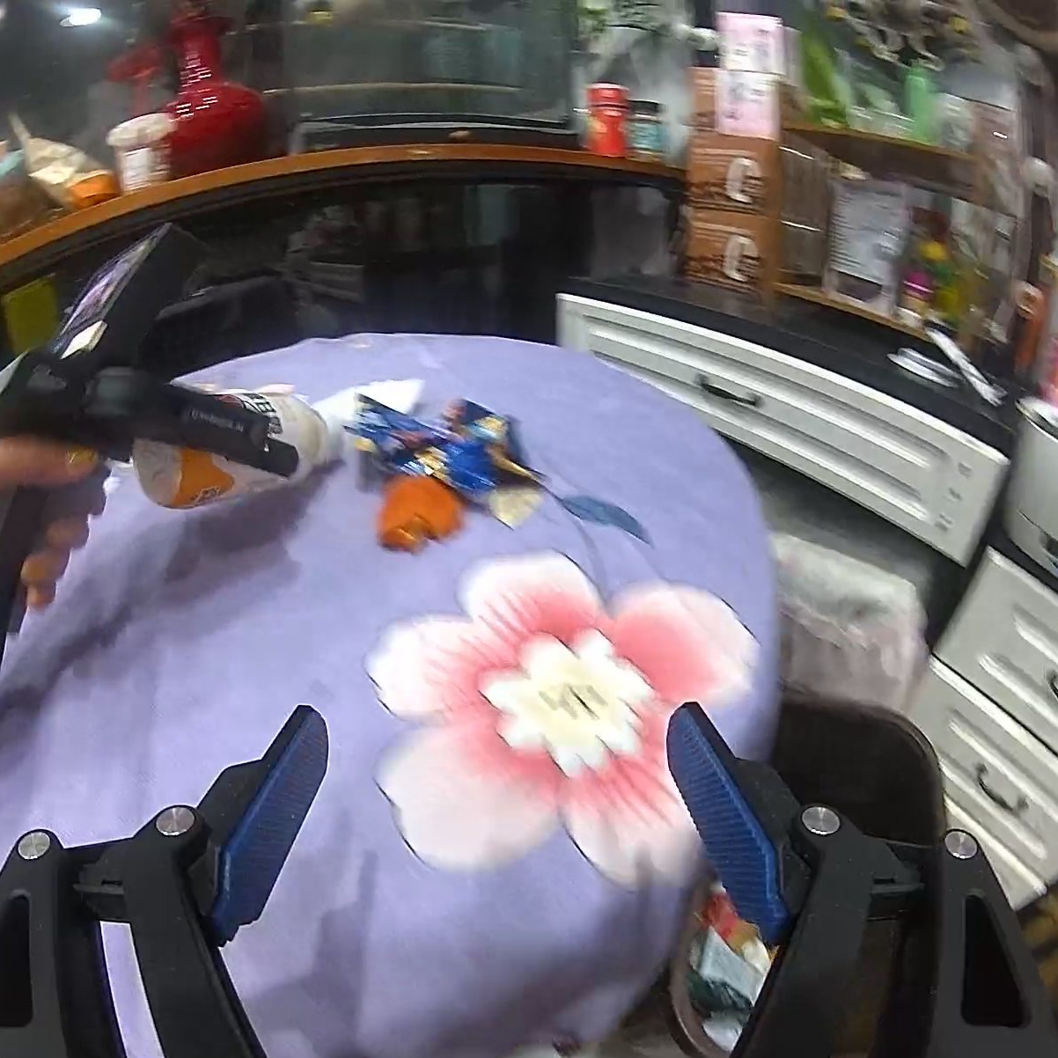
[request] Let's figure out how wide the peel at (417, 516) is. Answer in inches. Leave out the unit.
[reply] 1.8
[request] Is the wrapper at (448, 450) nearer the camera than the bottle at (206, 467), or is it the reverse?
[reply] bottle
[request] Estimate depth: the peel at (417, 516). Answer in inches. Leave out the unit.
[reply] 11.1
